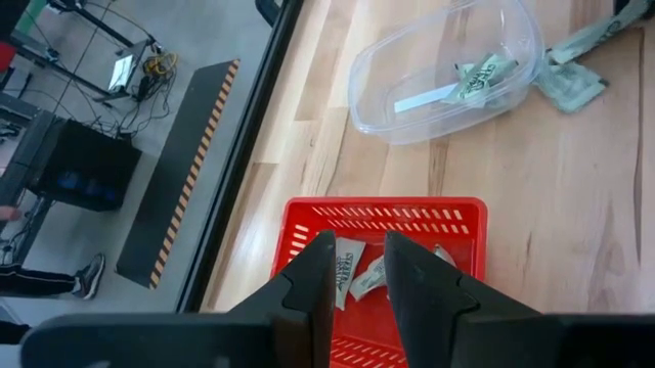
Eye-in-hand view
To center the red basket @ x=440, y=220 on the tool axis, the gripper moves 0.065 m right and 0.043 m down.
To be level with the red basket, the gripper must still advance 0.110 m.
